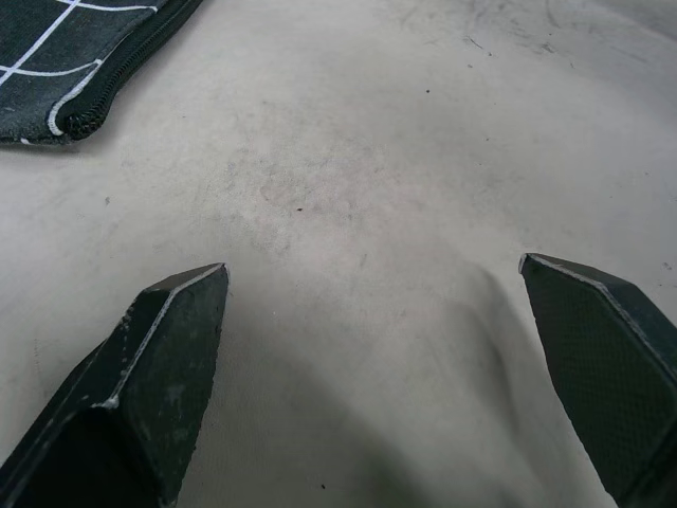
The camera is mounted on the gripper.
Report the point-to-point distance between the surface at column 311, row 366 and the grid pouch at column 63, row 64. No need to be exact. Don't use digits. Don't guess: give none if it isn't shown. five inches
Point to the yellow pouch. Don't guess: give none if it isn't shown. none
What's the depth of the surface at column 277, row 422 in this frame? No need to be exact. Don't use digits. three inches
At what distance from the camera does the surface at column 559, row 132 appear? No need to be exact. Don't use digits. six inches
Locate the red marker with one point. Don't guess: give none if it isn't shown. none
